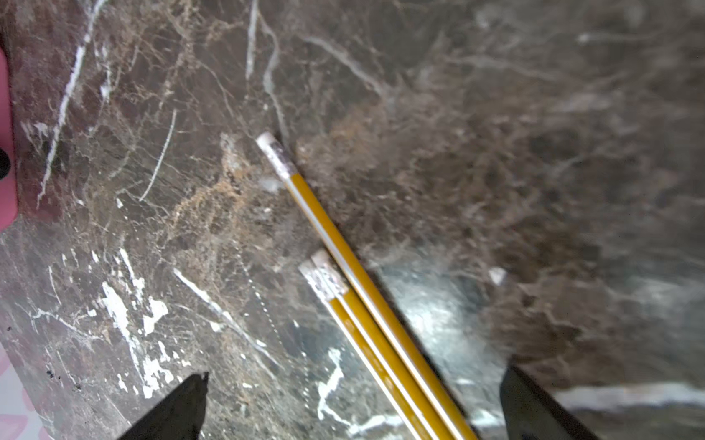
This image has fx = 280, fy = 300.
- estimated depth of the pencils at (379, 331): 11cm.
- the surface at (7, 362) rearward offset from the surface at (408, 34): 37cm.
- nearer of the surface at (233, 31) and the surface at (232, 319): The surface at (233, 31).
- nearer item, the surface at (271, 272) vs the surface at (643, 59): The surface at (643, 59).
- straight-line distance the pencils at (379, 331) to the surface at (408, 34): 10cm.
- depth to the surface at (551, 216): 8cm.
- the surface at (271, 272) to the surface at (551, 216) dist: 11cm.
